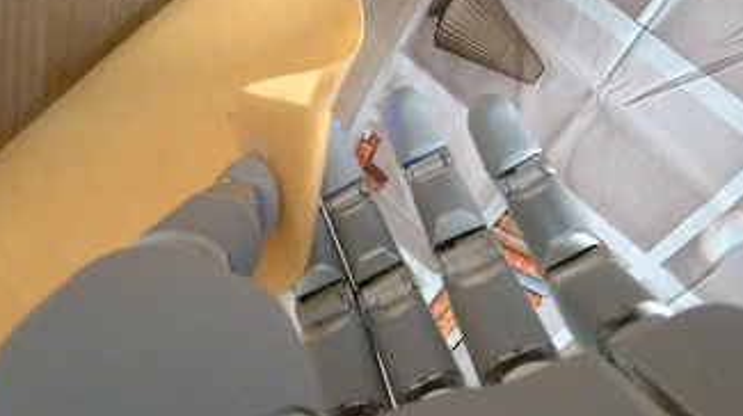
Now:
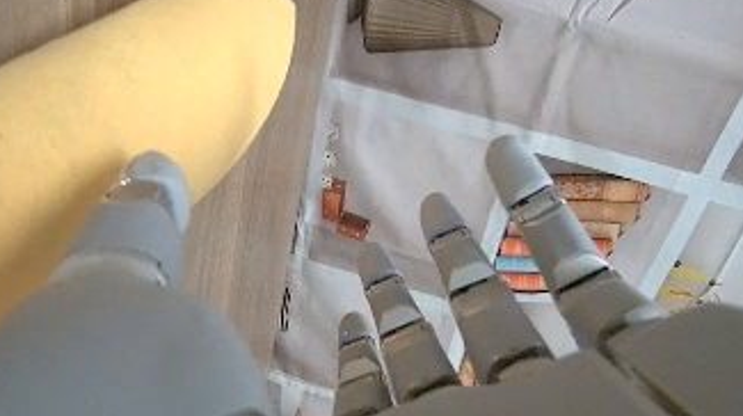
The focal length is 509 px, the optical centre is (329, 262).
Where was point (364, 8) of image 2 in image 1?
[444, 9]
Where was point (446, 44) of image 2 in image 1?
[497, 67]
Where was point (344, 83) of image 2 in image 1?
[407, 61]
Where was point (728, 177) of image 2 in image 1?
[666, 265]
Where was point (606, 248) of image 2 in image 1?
hidden
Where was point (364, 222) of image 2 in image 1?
[383, 178]
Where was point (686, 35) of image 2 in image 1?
[676, 143]
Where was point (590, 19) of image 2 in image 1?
[610, 98]
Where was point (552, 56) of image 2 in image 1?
[572, 113]
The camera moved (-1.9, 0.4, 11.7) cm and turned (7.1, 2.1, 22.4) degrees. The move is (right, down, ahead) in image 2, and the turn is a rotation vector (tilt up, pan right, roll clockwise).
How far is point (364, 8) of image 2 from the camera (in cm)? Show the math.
In image 1: (444, 9)
Lens distortion: small, but non-square pixels can throw off triangulation
Depth by eye: about 45.9 cm
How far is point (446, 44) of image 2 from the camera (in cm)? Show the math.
In image 1: (497, 67)
Lens distortion: small, but non-square pixels can throw off triangulation
Depth by eye: about 45.2 cm
